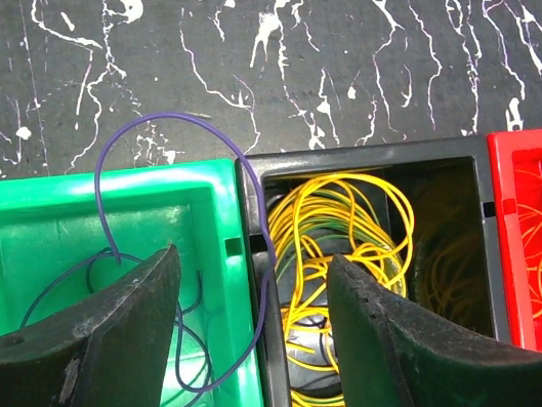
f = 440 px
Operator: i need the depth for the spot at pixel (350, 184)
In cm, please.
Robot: 26.6 centimetres from the camera.
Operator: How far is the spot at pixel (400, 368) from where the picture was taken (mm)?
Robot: Its depth is about 76 millimetres.
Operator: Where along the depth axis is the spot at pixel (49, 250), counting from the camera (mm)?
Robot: About 224 millimetres from the camera.
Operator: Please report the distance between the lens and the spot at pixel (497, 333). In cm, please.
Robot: Close to 20.6 centimetres.
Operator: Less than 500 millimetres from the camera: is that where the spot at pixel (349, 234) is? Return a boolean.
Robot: True
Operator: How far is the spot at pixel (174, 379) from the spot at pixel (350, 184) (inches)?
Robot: Close to 5.9 inches.
